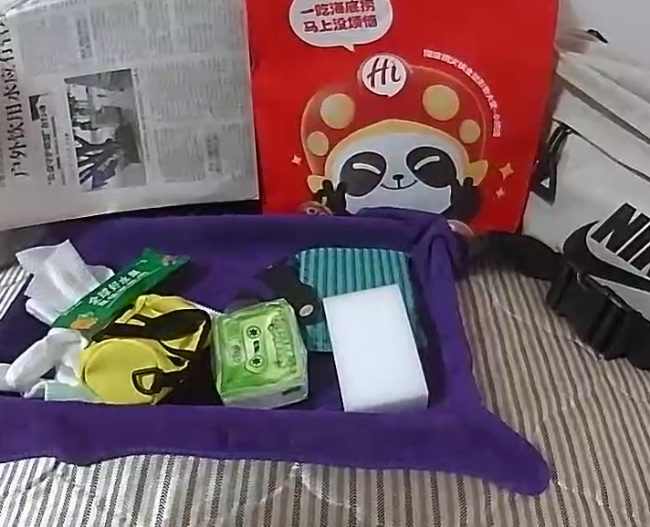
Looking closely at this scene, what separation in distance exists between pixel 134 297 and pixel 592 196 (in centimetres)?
35.6

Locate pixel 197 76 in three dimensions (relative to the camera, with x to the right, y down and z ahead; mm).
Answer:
(-96, -151, 419)

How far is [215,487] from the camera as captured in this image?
0.992 ft

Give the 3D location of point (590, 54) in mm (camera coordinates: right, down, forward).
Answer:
(208, -175, 391)

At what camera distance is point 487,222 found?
1.564 feet

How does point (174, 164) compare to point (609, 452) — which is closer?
point (609, 452)

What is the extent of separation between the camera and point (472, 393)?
314 mm

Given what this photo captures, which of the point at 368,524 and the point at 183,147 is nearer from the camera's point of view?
the point at 368,524

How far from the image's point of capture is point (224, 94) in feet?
1.406

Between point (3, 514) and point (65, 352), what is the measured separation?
119 mm

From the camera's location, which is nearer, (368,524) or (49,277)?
(368,524)

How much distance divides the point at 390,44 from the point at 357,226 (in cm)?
15.1

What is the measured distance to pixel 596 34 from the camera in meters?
0.440

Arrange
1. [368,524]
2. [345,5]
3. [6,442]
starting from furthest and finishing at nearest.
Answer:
[345,5] > [6,442] > [368,524]

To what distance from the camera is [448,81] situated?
1.344 ft

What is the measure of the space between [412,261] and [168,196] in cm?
21.2

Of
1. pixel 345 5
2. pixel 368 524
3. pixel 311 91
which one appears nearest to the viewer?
pixel 368 524

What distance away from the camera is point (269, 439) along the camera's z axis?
308 mm

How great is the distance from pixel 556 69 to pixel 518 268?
174 mm

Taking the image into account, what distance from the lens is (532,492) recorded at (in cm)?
29.5

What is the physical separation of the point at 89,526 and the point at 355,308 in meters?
0.210

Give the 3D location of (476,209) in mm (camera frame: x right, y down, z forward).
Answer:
(129, -50, 470)

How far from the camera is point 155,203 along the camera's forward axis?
1.542ft
